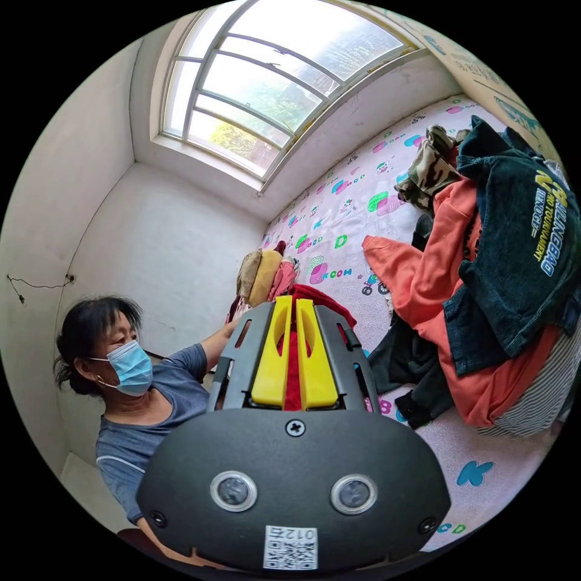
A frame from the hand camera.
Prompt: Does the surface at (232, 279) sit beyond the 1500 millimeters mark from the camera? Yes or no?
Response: yes

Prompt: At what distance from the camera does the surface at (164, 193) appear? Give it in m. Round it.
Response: 2.17 meters

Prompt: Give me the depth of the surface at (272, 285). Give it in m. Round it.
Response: 1.35 meters

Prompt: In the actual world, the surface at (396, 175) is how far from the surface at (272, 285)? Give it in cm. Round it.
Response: 123 centimeters

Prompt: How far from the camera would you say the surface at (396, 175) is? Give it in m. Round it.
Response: 0.83 meters

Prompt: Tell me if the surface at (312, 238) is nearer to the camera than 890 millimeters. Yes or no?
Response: no

